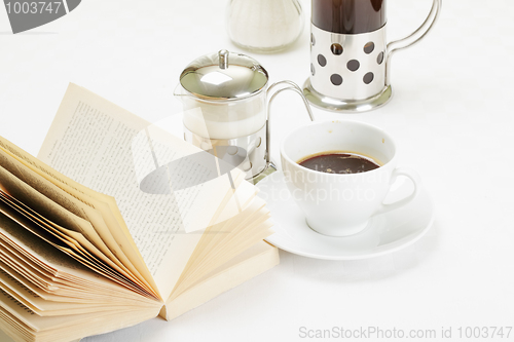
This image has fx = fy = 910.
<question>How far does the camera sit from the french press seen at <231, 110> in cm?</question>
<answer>81.2 cm</answer>
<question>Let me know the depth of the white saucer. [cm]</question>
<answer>73.4 cm</answer>
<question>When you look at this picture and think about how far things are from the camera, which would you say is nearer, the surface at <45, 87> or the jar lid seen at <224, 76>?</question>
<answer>the jar lid seen at <224, 76></answer>
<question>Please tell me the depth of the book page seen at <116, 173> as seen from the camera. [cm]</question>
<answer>73.9 cm</answer>
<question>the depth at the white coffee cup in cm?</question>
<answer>71.4 cm</answer>
